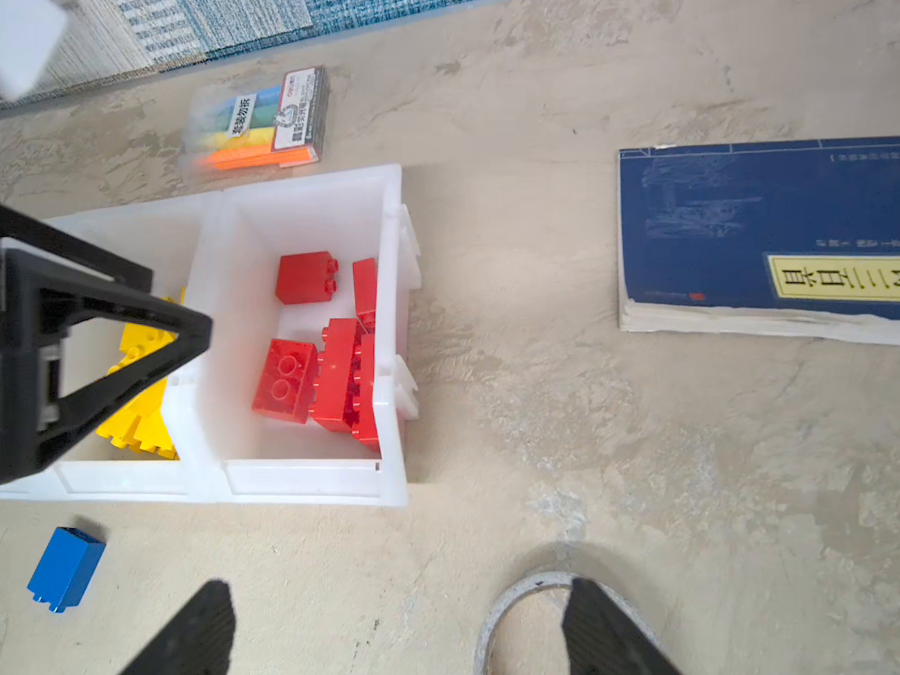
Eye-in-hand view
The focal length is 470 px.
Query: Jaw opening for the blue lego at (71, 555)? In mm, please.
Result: 35 mm
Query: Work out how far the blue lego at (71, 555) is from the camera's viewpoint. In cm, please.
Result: 31.1 cm
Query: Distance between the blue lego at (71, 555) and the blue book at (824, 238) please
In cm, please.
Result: 50.2 cm
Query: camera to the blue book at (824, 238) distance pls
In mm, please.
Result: 271 mm
